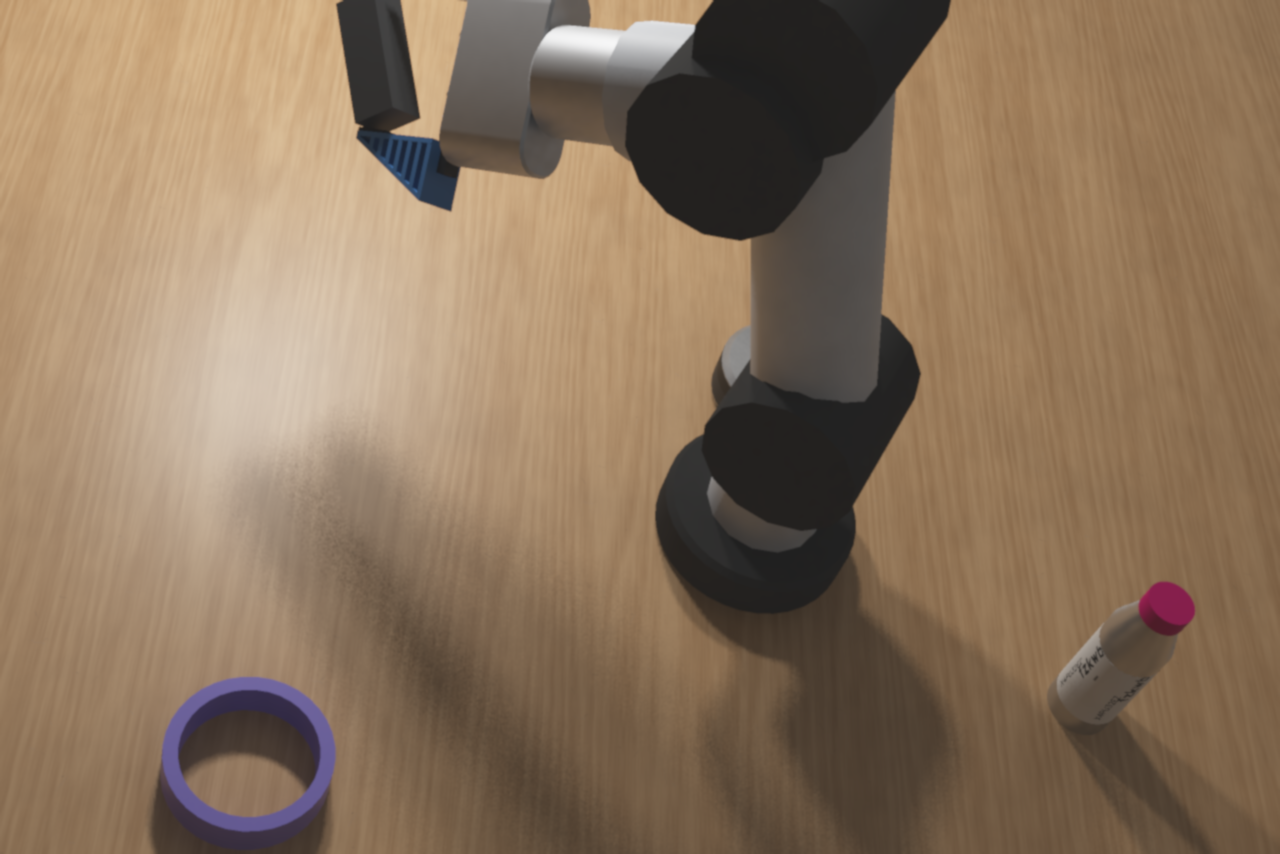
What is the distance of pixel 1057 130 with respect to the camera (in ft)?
4.99

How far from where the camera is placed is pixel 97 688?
1.01m

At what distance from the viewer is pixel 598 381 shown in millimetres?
1230

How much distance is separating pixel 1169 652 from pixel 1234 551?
0.746ft

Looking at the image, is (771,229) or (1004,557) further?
(1004,557)

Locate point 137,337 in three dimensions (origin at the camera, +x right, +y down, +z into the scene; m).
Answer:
(-0.322, -0.057, 1.155)

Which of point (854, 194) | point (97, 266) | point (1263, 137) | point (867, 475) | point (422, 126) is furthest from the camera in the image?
point (1263, 137)

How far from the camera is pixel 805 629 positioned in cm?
115.0

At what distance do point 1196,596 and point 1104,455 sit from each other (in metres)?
0.12

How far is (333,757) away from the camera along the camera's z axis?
0.99 m

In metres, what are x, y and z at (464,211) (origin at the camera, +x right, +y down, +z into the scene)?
(-0.126, -0.154, 1.293)

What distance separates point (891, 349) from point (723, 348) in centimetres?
19.2

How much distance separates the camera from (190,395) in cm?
113.9

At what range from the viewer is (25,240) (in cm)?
117.9

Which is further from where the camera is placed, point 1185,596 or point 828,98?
point 1185,596

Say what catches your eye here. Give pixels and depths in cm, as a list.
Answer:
- block [378, 63]: 104.4 cm

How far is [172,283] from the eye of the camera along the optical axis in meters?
1.19

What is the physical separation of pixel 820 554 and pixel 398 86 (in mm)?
389
